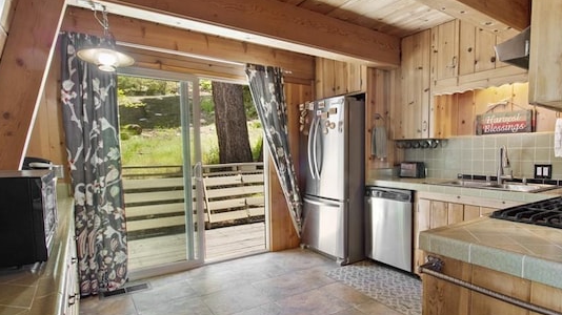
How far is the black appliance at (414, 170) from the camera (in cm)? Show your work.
Edge pixels: (399, 169), (426, 170)
Real size ≈ 29.5 cm
Apparent size = √((426 − 399)² + (170 − 169)²) = 27 px
Focal length ≈ 320 px
Distance = focal length × real size / apparent size = 320 × 29.5 / 27 = 349.6 cm
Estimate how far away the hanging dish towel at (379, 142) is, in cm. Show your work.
Edge pixels: (379, 125), (379, 159)
Real size ≈ 36.8 cm
Apparent size = 159 − 125 = 34 px
Distance = focal length × real size / apparent size = 320 × 36.8 / 34 = 346.4 cm
